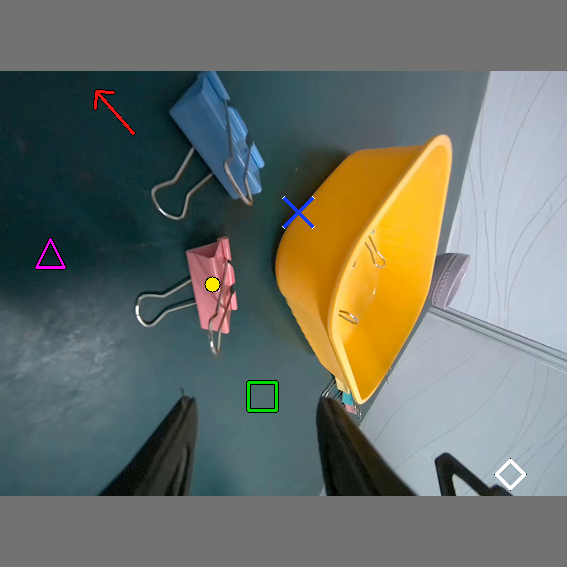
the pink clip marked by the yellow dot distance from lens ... 133 mm
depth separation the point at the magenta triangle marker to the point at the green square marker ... 155 mm
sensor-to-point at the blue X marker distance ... 181 mm
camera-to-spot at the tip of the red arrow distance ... 80 mm
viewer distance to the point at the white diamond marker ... 583 mm
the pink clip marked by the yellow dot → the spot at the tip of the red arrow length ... 91 mm
